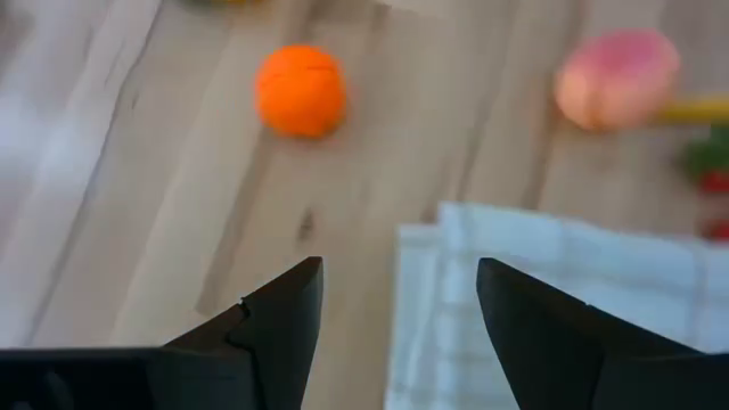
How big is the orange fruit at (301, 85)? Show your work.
True span ≈ 5.0 cm
Opposite edges: (301, 46), (301, 137)
Span in pixels = 137 - 46 = 91 px
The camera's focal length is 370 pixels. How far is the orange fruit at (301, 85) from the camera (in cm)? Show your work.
Distance = focal length × true span / span in pixels = 370 × 5.0 / 91 = 20.3 cm
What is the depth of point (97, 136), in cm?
24.0
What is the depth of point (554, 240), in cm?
17.8
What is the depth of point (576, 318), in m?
0.068
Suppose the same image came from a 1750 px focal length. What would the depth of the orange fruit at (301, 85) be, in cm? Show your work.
Distance = focal length × true span / span in pixels = 1750 × 5.0 / 91 = 96.2 cm
